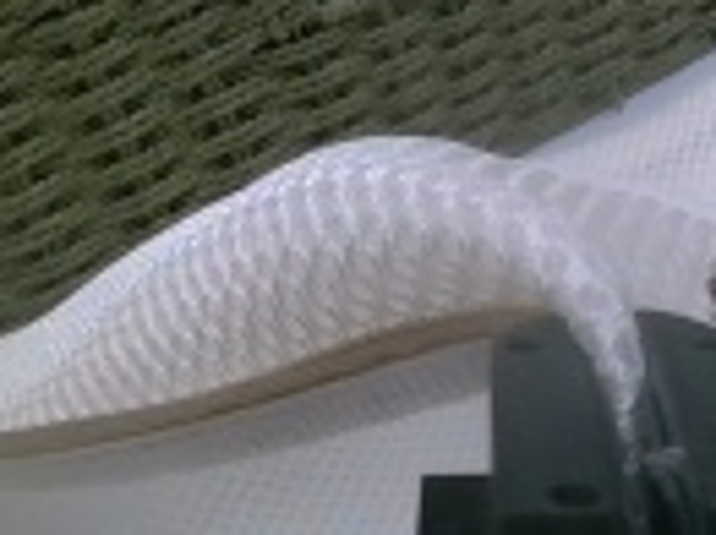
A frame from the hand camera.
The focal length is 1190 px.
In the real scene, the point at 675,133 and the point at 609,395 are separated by 28.7cm, point to point.
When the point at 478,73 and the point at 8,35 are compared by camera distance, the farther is the point at 478,73.
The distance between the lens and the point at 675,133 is 37.0cm.
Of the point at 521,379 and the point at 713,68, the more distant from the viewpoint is the point at 713,68.
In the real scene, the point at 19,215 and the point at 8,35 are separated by 4.5cm, point to point.
